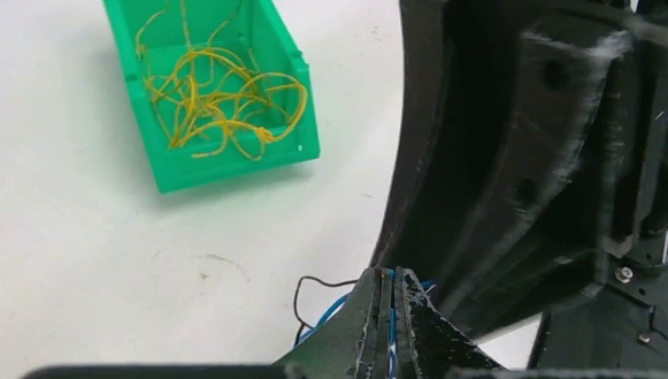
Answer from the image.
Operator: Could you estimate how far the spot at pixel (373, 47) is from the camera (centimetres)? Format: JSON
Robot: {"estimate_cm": 51.8}
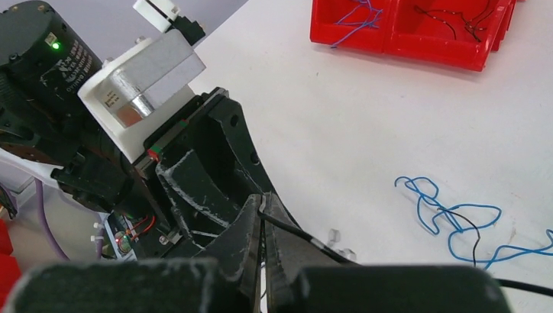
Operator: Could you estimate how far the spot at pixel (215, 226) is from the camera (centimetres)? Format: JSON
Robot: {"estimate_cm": 21.6}
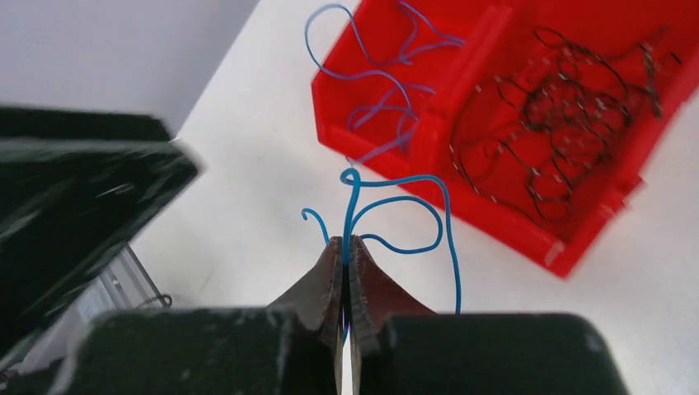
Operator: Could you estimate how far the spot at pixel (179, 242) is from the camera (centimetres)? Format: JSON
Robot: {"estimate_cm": 45.7}
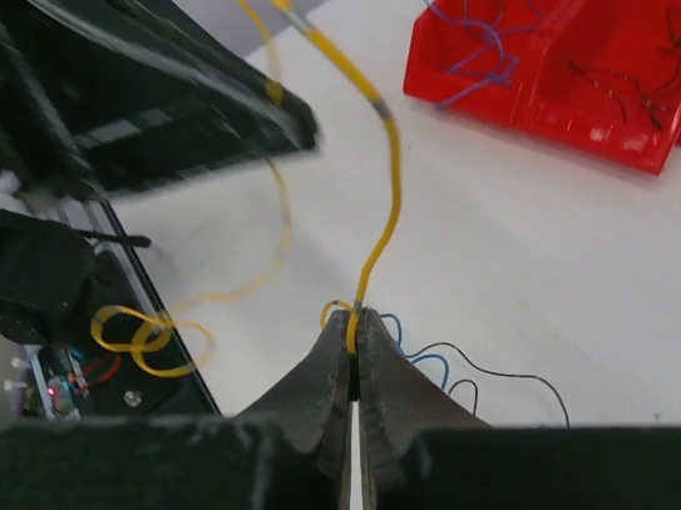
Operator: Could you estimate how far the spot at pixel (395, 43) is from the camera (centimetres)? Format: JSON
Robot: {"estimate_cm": 61.0}
